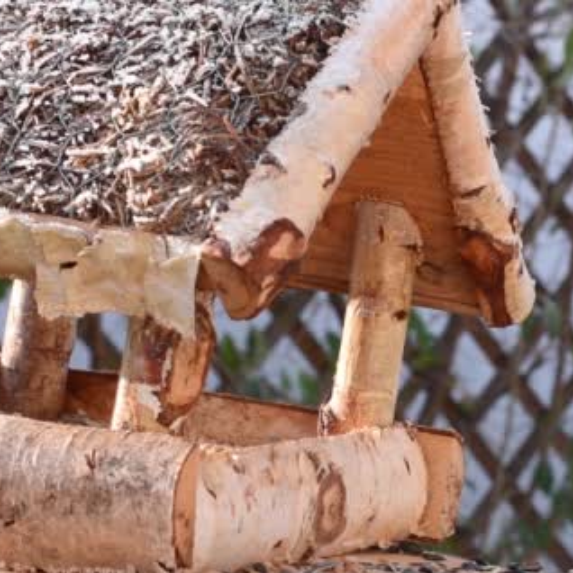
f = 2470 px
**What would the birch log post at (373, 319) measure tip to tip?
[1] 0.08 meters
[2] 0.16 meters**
2

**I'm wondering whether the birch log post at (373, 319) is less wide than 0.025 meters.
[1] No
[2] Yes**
1

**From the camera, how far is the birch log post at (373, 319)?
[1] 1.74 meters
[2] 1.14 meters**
1

